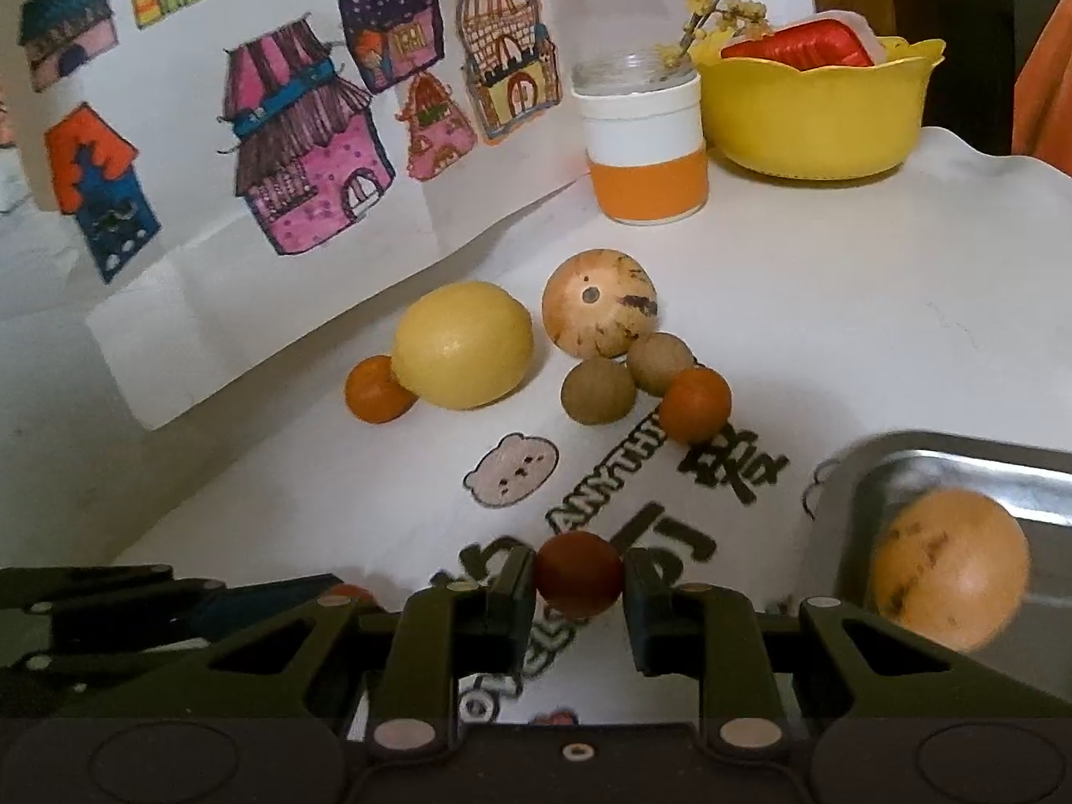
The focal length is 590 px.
A hand reaching in from which edge of the photo is less likely to knock the yellow bowl @ (x=776, y=118), right or left?
left
Which way, right or left, should the orange fruit @ (x=697, y=403) be pushed, as seen from the camera, to bring it to the middle of the picture?
left
As a diptych made by cutting this image in two, which panel omits the part of the metal tray @ (x=1052, y=628), right or left?
left
